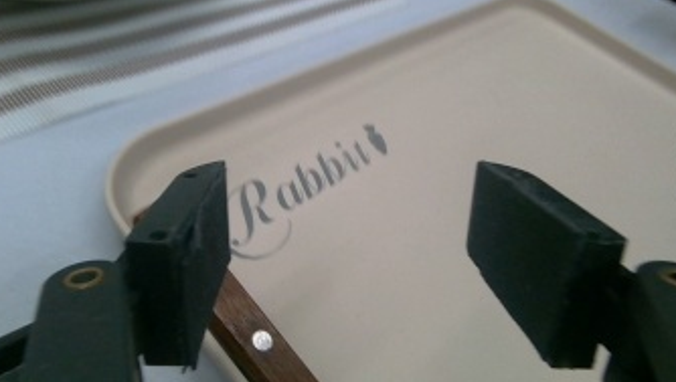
Operator: Between the riveted handle @ (268, 348) and the spot at pixel (600, 45), what's the distance, in metres?
Robot: 0.350
Operator: Distance from camera to the spot at pixel (600, 45) minus distance to the spot at pixel (209, 3): what is it, in metres?
Robot: 0.085
Operator: Tell me the distance from the camera to the spot at pixel (363, 156). Give it in metres.
Robot: 0.209
Operator: How much deeper does the spot at pixel (102, 182) sit in the image than the spot at pixel (608, 251), in metres?
Robot: 0.090
Operator: What distance is there between the spot at pixel (7, 290) and the spot at pixel (41, 217), in metres?
Robot: 0.028
